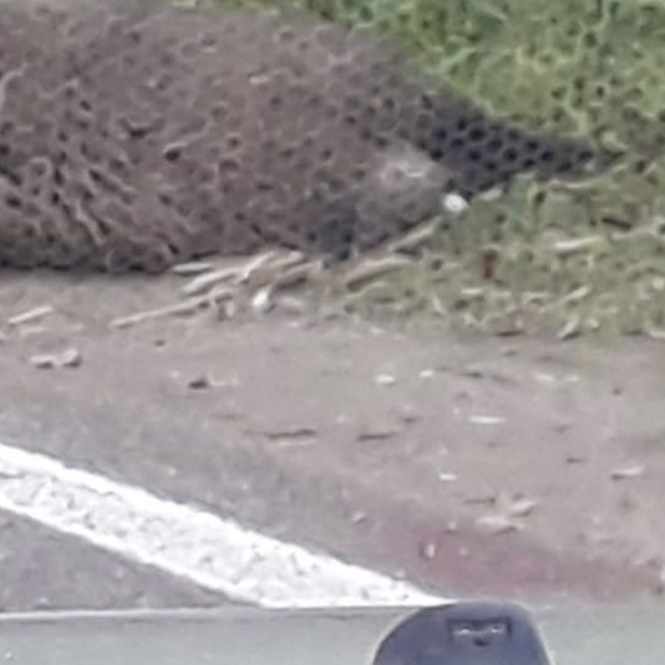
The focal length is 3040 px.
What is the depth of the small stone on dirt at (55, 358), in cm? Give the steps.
Edges: (30, 364), (82, 356)
Actual size ≈ 9.9 cm
Apparent size = √((82 - 30)² + (364 - 356)²) = 53 px
Depth = focal length × actual size / apparent size = 3040 × 9.9 / 53 = 567.8 cm
